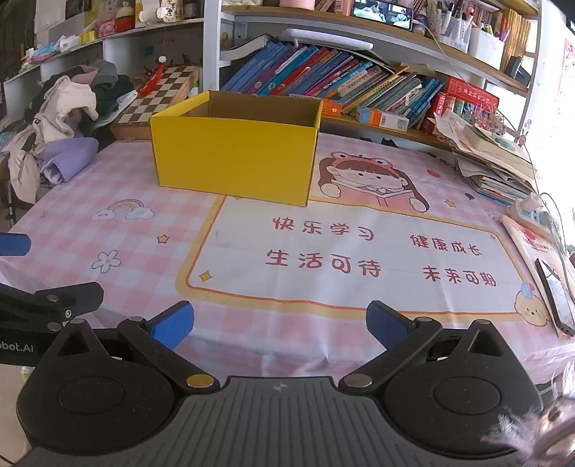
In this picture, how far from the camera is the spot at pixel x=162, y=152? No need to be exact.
approx. 361mm
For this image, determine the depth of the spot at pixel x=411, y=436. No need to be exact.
approx. 35mm
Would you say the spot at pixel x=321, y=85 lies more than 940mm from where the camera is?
no
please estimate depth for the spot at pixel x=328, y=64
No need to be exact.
approx. 620mm
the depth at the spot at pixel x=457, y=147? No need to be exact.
approx. 484mm
